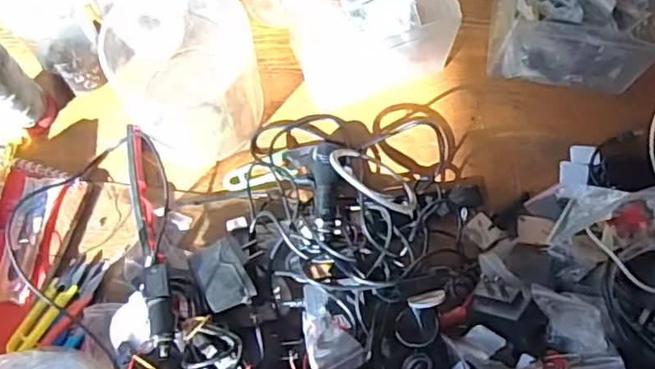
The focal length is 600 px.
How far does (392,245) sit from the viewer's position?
519 millimetres

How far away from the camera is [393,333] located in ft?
1.609

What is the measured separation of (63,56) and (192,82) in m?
0.126

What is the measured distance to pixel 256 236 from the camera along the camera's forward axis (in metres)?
0.532

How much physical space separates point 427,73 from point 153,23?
0.899ft

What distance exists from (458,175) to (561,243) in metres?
0.109

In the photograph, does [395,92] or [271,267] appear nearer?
[271,267]

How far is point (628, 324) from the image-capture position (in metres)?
0.480

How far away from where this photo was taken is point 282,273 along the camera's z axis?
50.9cm

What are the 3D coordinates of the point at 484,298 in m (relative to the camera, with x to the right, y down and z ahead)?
(0.123, 0.089, 0.479)

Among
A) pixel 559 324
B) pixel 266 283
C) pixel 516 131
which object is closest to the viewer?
pixel 559 324

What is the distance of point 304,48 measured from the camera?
0.593 metres

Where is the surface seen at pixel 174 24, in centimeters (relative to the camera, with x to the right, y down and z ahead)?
(-15.2, -15.9, 59.3)

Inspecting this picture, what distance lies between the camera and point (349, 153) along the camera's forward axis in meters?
0.550

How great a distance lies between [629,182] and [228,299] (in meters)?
0.369

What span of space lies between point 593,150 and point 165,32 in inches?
16.84

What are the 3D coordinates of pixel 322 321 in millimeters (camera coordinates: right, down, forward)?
(-4, 108, 476)

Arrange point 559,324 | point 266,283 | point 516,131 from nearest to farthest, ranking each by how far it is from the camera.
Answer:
point 559,324 → point 266,283 → point 516,131

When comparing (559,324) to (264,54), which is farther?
(264,54)

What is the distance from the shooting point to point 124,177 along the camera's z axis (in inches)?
22.51

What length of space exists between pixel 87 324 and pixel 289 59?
1.036ft

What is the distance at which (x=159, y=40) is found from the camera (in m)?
0.592
